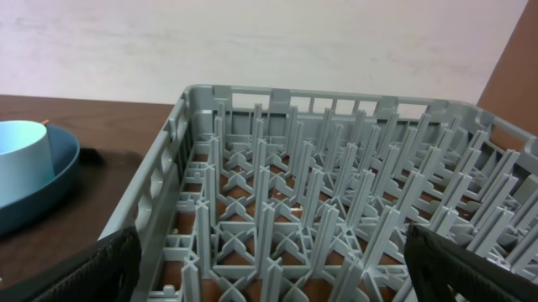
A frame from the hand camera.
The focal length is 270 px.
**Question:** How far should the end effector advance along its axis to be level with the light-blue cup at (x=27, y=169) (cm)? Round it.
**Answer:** 17cm

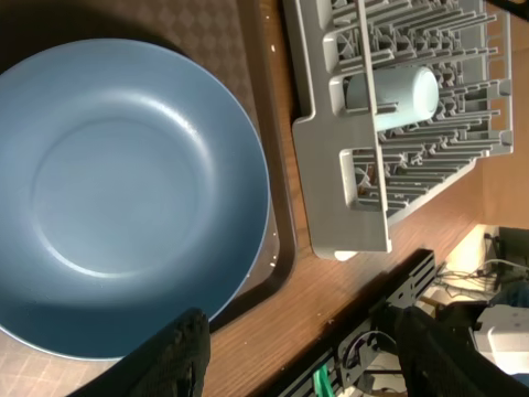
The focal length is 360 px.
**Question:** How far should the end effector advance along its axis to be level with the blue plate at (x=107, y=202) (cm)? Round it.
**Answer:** 16cm

